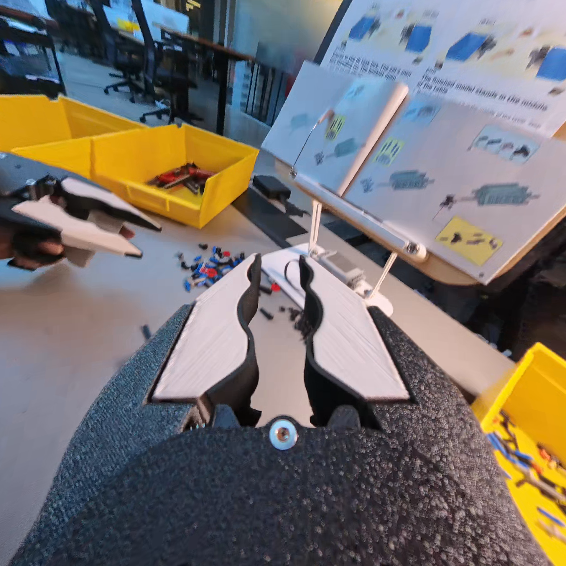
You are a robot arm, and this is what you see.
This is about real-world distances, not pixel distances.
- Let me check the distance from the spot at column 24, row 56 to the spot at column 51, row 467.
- 3.022 metres
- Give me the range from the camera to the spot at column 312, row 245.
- 0.459 metres
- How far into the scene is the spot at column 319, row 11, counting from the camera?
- 3.631 metres
